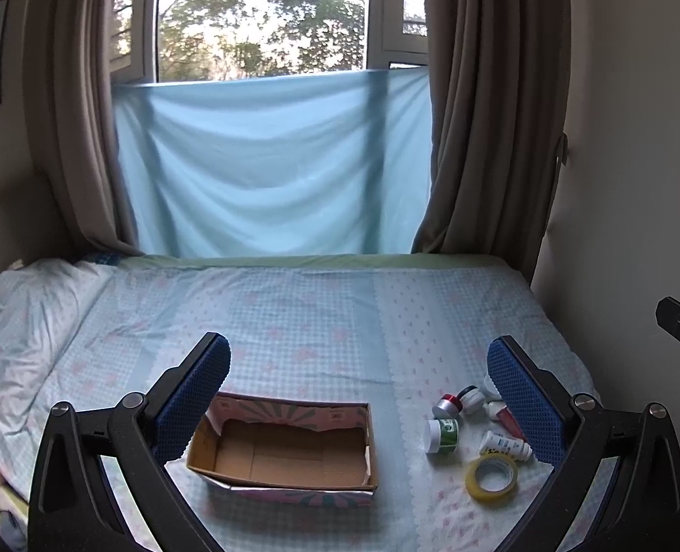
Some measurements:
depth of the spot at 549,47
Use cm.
59.9
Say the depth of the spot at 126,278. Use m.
0.934
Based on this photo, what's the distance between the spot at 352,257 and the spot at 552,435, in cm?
98.7
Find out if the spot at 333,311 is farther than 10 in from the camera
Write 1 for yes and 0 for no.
1
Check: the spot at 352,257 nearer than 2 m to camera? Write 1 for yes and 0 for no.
1
